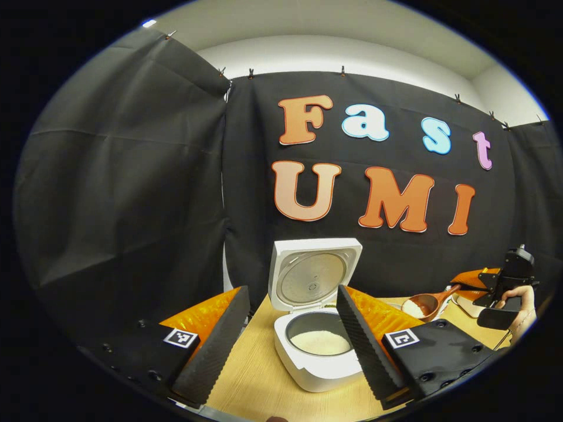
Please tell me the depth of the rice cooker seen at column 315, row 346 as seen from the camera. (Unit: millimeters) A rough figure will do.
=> approximately 383 mm
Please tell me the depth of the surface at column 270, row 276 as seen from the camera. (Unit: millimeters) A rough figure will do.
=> approximately 370 mm
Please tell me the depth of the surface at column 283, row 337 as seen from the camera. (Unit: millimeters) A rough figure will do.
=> approximately 341 mm
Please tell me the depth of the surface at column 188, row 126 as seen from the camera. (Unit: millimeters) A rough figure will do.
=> approximately 627 mm
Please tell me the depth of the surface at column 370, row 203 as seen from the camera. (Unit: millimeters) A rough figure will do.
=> approximately 747 mm
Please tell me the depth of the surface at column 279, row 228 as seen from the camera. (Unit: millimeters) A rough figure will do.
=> approximately 863 mm
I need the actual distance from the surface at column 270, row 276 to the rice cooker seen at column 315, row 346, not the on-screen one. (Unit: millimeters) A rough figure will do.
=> approximately 294 mm
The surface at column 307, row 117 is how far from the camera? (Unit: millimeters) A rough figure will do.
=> approximately 774 mm
